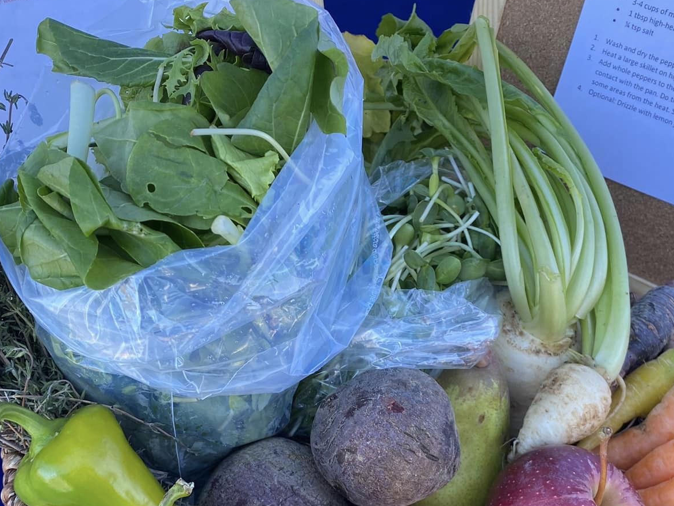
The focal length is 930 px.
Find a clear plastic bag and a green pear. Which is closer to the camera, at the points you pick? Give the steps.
Clear plastic bag: at (218, 287), depth ≈ 41.8 cm
Green pear: at (474, 440), depth ≈ 50.3 cm
Compare the depths: 41.8 < 50.3
Closer: clear plastic bag
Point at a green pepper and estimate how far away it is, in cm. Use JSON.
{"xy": [85, 474], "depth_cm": 41.4}
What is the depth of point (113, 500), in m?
0.430
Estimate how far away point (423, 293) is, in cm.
50.4
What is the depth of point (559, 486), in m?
0.446
